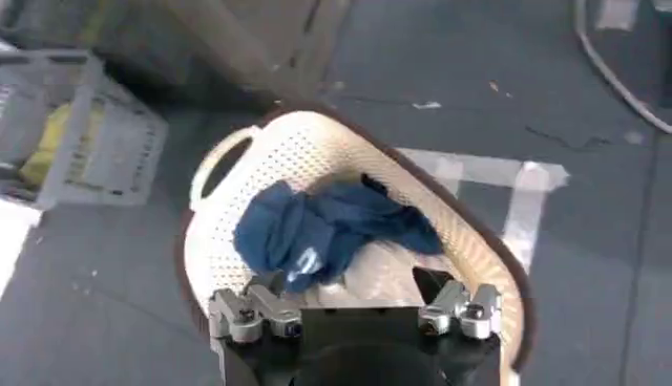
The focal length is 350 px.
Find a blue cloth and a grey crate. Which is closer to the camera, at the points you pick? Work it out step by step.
Blue cloth: at (301, 233), depth ≈ 47.0 cm
Grey crate: at (106, 158), depth ≈ 65.7 cm
Comparison: 47.0 < 65.7
Closer to the camera: blue cloth
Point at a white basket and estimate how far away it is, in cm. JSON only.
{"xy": [307, 150], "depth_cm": 46.6}
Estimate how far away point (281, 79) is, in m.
0.553
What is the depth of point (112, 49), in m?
0.589
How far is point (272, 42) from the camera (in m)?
0.514
